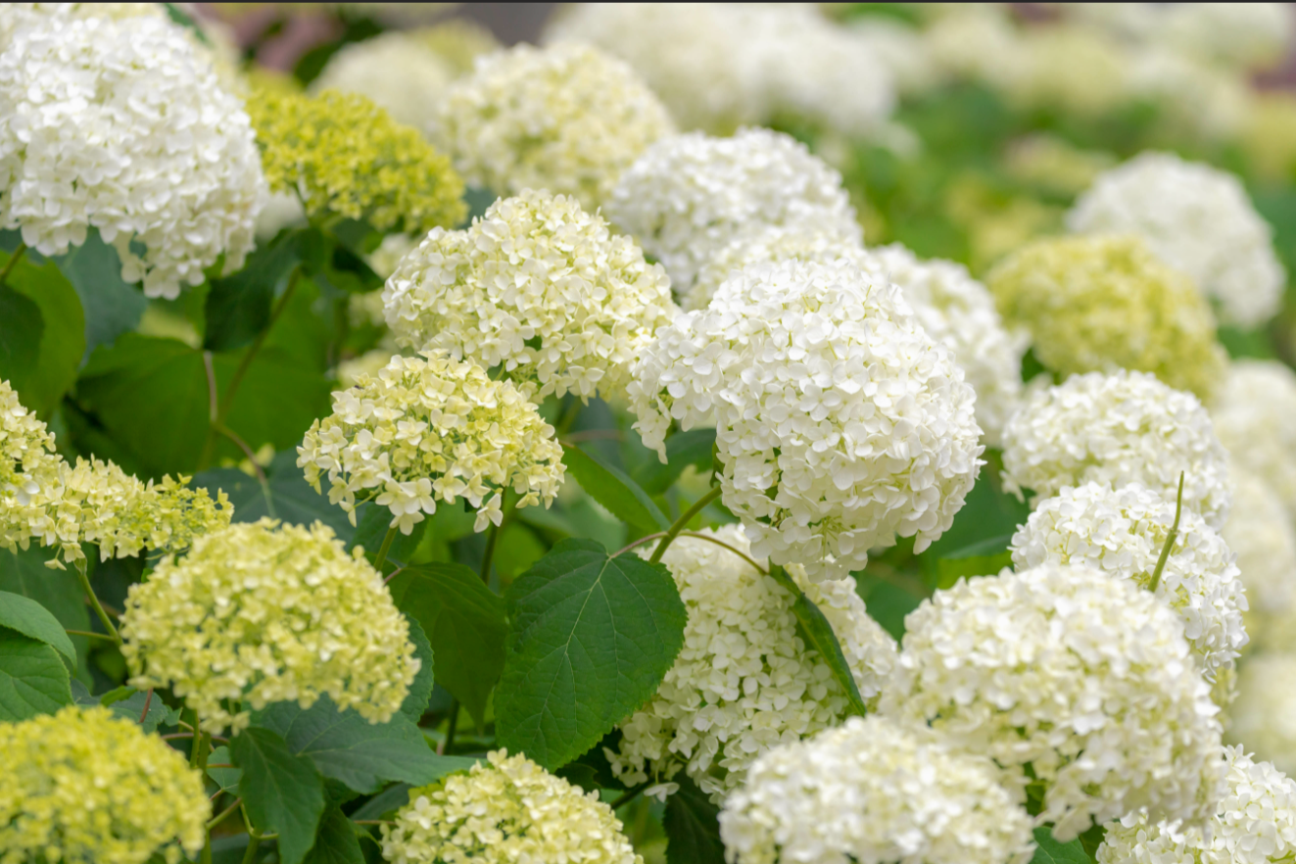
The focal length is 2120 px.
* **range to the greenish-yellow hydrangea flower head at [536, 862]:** 38.7in
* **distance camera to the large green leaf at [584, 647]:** 43.3in
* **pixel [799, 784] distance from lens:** 36.4in
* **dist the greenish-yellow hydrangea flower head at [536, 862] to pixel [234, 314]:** 19.5in
